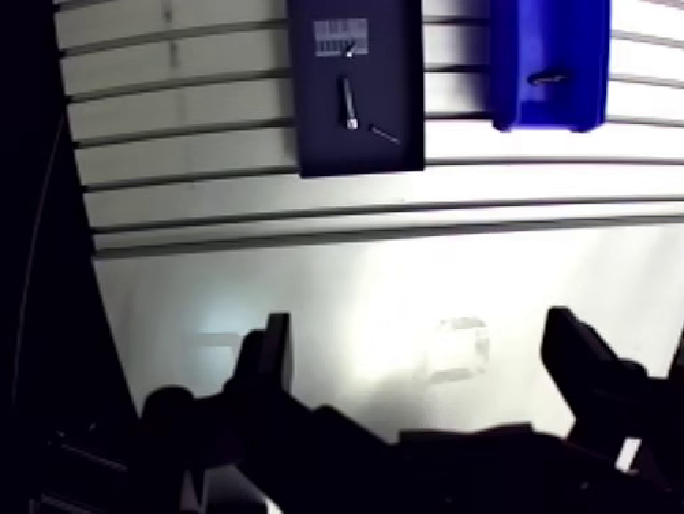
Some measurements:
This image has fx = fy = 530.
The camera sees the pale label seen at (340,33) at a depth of 47.2 centimeters.
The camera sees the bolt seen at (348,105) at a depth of 49.5 centimeters.
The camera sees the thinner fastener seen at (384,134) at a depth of 51.6 centimeters.
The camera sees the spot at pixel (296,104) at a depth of 48.6 centimeters.
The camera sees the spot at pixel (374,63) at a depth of 48.8 centimeters.
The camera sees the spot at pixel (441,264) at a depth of 58.3 centimeters.
